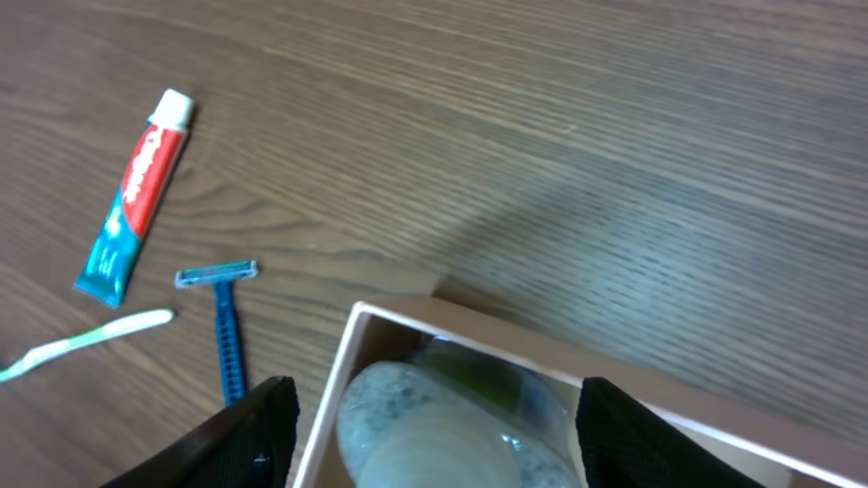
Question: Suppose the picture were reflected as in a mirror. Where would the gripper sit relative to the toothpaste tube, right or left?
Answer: left

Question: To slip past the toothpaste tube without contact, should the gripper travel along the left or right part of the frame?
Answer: right

